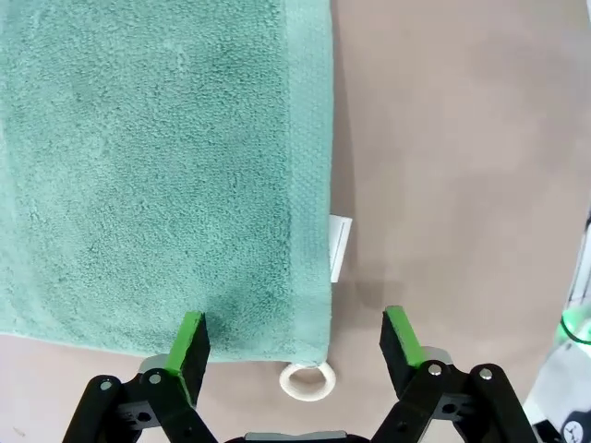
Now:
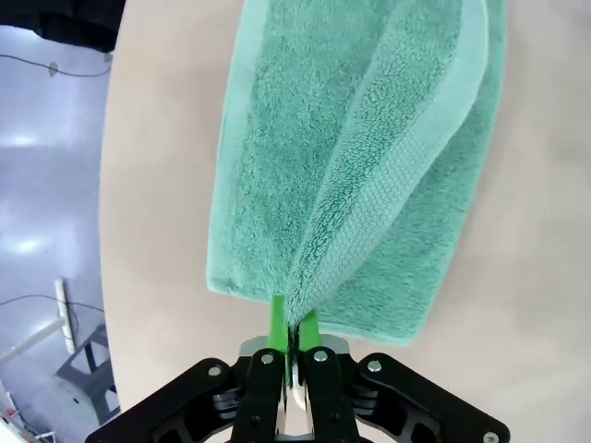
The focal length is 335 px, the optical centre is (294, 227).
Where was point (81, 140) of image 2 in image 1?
out of view
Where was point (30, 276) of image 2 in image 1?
out of view
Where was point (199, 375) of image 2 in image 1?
on the gripper
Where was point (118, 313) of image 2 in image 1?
out of view
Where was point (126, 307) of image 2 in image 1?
out of view
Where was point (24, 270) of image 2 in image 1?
out of view
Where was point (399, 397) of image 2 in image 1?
on the gripper
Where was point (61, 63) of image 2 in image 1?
out of view
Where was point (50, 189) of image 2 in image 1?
out of view
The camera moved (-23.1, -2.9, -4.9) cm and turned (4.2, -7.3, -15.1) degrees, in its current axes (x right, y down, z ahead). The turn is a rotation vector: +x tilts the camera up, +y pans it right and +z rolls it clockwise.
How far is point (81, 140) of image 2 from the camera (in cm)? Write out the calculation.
In image 1: out of view, so can't triangulate
Estimated depth ~ 130.1 cm
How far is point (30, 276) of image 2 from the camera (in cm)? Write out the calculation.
In image 1: out of view, so can't triangulate
Estimated depth ~ 160.7 cm
